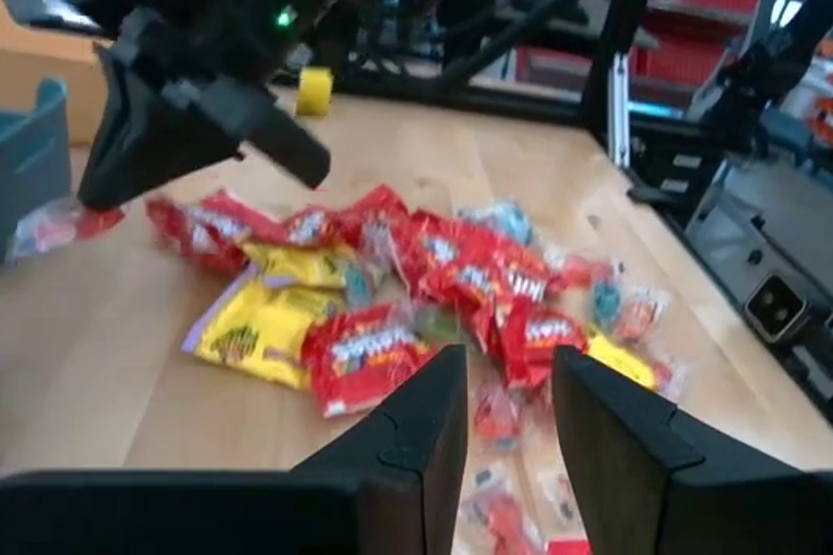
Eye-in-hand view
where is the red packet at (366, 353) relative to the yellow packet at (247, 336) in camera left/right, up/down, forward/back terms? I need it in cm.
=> right 6.6 cm, down 1.1 cm, forward 1.0 cm
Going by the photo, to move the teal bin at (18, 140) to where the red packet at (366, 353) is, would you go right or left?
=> right
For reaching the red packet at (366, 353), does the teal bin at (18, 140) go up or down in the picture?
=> down
